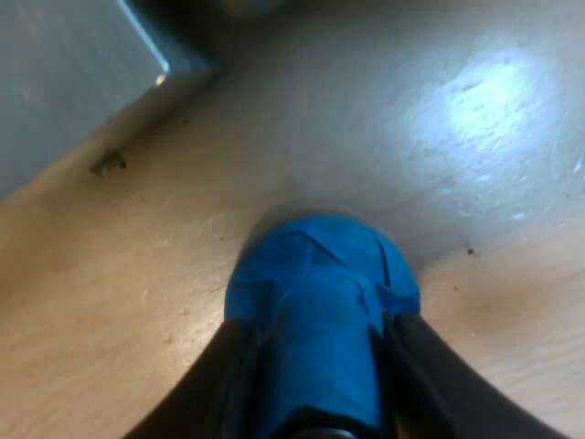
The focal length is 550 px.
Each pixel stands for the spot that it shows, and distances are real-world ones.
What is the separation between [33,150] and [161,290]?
7.2cm

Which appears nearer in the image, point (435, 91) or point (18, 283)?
point (435, 91)

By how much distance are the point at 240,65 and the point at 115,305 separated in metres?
0.07

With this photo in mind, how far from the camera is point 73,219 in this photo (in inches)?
5.66

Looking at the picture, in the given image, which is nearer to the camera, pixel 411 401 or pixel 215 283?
pixel 411 401

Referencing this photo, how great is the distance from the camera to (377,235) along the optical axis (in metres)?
0.14

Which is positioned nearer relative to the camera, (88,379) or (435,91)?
(435,91)

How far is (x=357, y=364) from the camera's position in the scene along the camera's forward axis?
9.1 centimetres

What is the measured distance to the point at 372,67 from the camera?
128mm

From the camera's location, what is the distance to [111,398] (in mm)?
160

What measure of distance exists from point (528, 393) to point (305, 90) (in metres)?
0.10

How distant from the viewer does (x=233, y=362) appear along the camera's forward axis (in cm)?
9.7

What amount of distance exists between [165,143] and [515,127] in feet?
0.27

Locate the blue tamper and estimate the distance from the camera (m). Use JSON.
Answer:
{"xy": [320, 261], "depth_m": 0.123}

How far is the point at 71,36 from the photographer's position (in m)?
0.08

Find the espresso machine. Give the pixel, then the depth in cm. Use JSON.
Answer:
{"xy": [64, 73], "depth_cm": 7.8}

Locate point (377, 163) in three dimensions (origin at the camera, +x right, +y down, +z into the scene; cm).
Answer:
(1.9, -1.7, 13.5)

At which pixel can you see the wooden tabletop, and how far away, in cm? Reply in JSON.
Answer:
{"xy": [110, 302], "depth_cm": 15.0}

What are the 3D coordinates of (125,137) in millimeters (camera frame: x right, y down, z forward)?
(-37, -21, 119)

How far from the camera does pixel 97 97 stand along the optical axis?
79 mm
